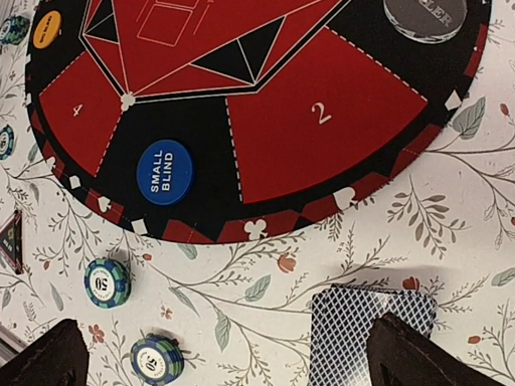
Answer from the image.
Test item: indicate whether the blue round button at (164,169) is located left or right of the gripper.
A: right B: left
B
wrist camera vertical offset from the gripper's centerline to the triangle at (226,60)
A: up: 53 mm B: down: 53 mm
A
How far should I advance the hand so its fingertips are level with the blue round button at (164,169)?
A: 89 mm B: 290 mm C: 161 mm D: 49 mm
C
How far ahead, along the approach direction, is the triangle at (226,60) from the gripper fingers?
A: 192 mm B: 97 mm
A
